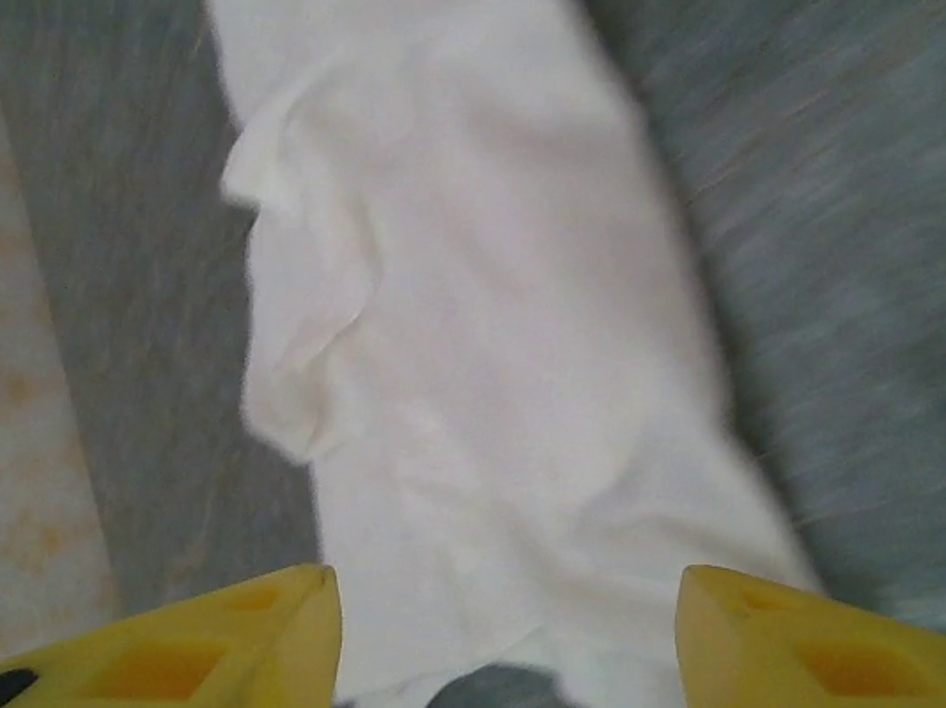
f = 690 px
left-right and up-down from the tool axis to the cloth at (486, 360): 0.007 metres to the left / 0.035 metres down
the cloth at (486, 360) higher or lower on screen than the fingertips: higher
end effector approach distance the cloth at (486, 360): 0.135 metres
